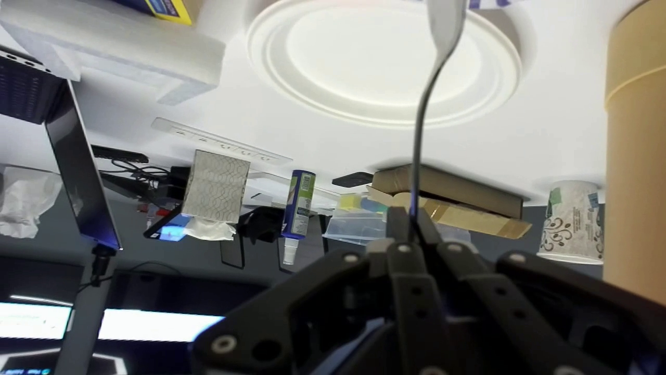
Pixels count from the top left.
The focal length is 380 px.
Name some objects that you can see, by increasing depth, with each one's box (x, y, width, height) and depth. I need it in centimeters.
brown cardboard tube: [604, 0, 62, 305], 19.2 cm
white foam block: [0, 0, 225, 105], 21.3 cm
white paper plate: [247, 0, 274, 129], 33.1 cm
patterned paper cup: [537, 181, 67, 84], 53.9 cm
brown cardboard box: [372, 165, 151, 54], 63.0 cm
brown cardboard box: [367, 186, 165, 53], 63.7 cm
white power strip: [151, 118, 141, 47], 67.4 cm
tissue box: [182, 150, 68, 73], 75.5 cm
blue cylindrical container: [281, 170, 35, 95], 76.4 cm
clear plastic container: [323, 208, 148, 37], 92.7 cm

